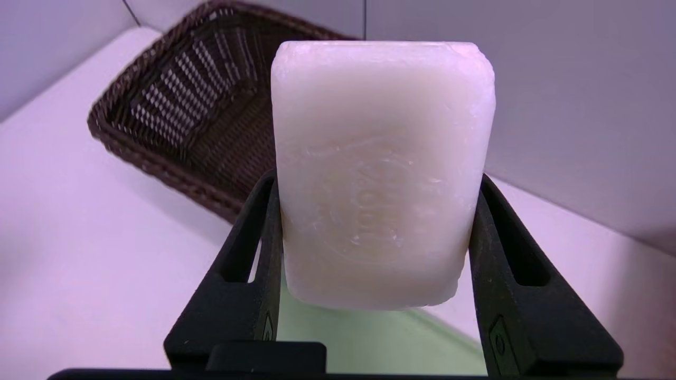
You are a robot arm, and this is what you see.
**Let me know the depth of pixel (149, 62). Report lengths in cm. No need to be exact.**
33 cm

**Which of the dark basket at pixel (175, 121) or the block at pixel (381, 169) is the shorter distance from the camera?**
the block

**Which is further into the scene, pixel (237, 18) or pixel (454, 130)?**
pixel (237, 18)

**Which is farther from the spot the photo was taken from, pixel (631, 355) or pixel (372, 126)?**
pixel (631, 355)

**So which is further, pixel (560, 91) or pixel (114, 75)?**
pixel (114, 75)

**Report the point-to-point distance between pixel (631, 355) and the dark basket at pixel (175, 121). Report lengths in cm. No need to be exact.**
47 cm

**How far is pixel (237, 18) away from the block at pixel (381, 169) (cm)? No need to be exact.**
34 cm

